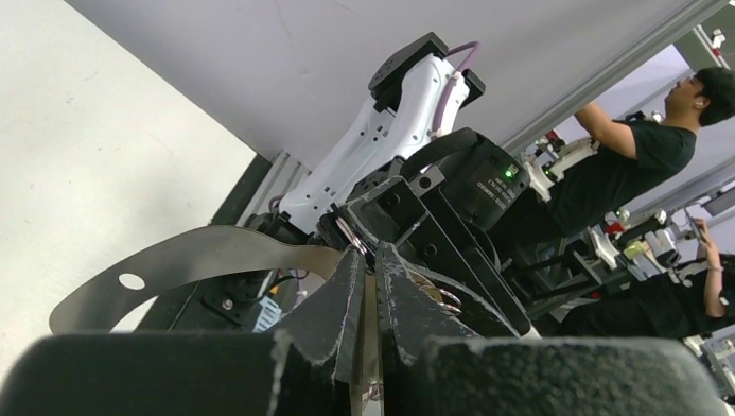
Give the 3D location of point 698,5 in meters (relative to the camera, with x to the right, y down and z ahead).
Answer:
(0.494, -0.301, 0.658)

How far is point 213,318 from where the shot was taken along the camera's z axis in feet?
2.058

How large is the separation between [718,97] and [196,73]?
1803mm

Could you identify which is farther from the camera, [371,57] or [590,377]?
[371,57]

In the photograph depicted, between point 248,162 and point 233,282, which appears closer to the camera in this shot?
point 233,282

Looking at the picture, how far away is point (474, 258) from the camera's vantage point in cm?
23.4

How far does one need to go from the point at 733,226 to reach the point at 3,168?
409.6cm

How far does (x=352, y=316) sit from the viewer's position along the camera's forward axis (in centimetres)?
8.9

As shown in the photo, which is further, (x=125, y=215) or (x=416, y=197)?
(x=125, y=215)

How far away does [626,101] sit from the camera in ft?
9.443

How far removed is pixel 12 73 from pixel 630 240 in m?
2.403

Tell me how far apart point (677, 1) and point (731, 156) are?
221.9 cm

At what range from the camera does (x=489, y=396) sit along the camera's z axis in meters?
0.031

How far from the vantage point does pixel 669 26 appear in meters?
0.677

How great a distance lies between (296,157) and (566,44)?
54.1cm

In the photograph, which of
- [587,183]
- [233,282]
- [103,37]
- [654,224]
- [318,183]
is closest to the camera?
[318,183]

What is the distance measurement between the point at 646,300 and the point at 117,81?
2956 millimetres

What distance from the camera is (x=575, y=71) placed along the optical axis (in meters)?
0.757

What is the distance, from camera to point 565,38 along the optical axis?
72.8cm

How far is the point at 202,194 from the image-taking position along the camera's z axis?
2.406 feet

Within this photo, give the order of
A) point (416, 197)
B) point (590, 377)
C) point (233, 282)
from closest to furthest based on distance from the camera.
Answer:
point (590, 377)
point (416, 197)
point (233, 282)

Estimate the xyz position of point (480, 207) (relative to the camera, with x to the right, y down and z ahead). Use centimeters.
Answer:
(7.4, 0.0, 29.7)

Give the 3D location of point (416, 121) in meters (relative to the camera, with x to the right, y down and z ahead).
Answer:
(0.047, -0.084, 0.444)
